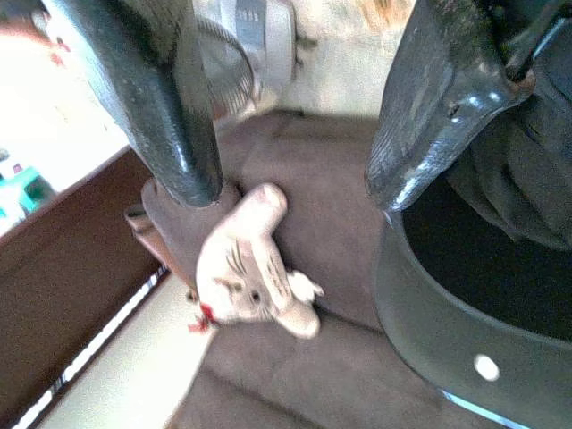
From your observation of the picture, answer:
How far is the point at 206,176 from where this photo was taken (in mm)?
81

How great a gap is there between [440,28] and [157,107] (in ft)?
0.171

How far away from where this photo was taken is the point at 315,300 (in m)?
0.976

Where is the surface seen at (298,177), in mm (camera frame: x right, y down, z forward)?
(36, -93, 772)

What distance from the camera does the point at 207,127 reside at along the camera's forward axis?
8.1 centimetres

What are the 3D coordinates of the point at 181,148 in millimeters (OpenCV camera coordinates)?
(-20, -14, 70)

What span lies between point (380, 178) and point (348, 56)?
92.7 cm

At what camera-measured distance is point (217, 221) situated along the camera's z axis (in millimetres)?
827

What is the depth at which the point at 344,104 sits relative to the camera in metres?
1.004

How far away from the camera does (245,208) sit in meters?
0.791

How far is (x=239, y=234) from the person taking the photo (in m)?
0.795

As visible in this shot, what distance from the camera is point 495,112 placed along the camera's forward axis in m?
0.061

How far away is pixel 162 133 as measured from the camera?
0.065 meters

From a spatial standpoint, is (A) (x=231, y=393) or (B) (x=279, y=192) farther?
(A) (x=231, y=393)

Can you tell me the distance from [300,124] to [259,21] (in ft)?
0.929

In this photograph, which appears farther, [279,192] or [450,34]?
[279,192]

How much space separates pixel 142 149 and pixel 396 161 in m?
0.054

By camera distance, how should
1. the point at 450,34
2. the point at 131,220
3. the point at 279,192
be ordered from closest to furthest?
the point at 450,34
the point at 279,192
the point at 131,220

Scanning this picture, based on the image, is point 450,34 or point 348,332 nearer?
point 450,34

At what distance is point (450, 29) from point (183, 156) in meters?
0.054

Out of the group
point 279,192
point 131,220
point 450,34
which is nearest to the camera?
point 450,34

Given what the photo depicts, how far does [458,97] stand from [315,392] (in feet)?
3.291

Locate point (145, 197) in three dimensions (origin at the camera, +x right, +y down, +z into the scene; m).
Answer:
(-0.332, -0.055, 0.869)
